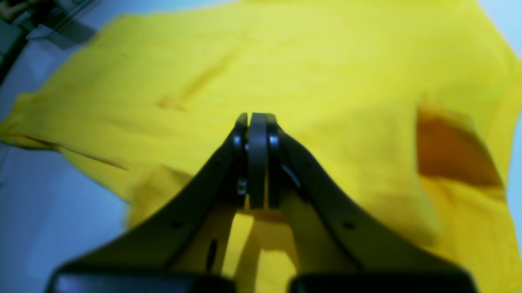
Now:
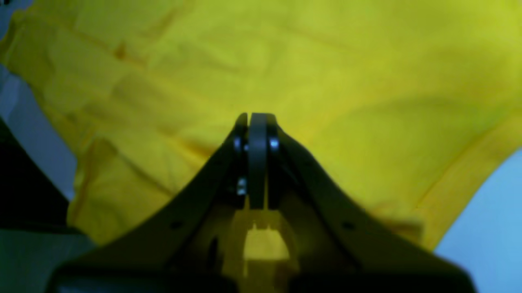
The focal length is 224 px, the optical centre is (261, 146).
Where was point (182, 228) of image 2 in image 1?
on the gripper
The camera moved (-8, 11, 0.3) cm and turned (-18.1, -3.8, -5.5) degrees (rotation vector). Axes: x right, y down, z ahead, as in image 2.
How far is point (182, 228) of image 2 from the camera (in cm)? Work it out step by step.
In image 1: it moves with the camera, so can't triangulate
Depth by eye ≈ 5.6 cm
